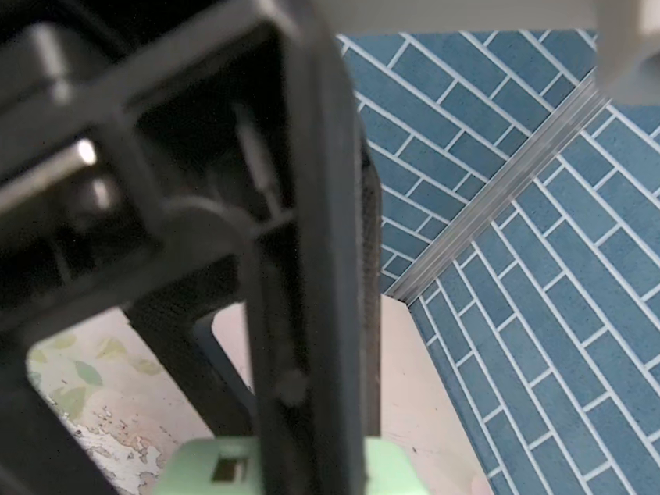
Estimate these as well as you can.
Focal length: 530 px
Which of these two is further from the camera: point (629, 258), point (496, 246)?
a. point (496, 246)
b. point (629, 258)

a

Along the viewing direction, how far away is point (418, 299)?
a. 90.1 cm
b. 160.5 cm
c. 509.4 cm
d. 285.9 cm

a

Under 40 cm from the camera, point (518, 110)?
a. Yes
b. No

b

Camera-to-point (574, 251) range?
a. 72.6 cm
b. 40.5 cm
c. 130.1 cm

a

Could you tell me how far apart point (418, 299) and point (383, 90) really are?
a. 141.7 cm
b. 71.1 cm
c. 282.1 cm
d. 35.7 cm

d

